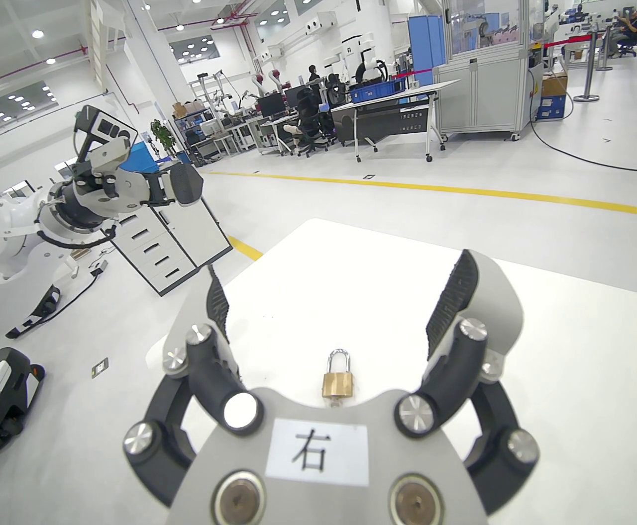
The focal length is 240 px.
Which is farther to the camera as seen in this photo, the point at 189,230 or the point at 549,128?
the point at 549,128

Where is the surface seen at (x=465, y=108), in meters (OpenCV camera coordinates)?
(1.756, -1.791, 2.913)

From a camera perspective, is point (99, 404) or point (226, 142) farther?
point (226, 142)

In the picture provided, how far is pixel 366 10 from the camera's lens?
5.643m

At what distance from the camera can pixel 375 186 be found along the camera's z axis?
2.739 m

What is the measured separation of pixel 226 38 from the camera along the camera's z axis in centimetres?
635.3

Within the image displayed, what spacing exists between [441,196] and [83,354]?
354.3cm

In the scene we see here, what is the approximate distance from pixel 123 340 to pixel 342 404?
2.431 meters

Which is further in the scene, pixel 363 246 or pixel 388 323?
pixel 363 246

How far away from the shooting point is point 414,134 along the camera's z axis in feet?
12.773

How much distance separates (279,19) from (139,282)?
7955mm

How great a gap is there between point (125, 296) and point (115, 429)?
164.4 centimetres

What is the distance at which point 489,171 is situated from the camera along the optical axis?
2254mm

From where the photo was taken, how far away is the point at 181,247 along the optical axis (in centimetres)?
234.0

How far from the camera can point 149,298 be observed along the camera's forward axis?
2.307 m

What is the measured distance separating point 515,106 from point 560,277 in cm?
323.5

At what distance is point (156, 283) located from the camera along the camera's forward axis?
2.279m

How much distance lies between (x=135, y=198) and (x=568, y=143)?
346.6cm

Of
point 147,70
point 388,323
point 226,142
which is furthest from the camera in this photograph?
point 226,142

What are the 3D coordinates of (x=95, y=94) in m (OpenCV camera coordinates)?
(-5.891, -3.982, 5.369)

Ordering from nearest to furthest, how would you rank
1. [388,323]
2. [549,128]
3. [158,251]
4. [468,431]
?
[468,431] < [388,323] < [158,251] < [549,128]

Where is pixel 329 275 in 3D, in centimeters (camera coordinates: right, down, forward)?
(1.2, 5.9, 57.0)

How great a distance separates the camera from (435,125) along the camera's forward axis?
3274mm
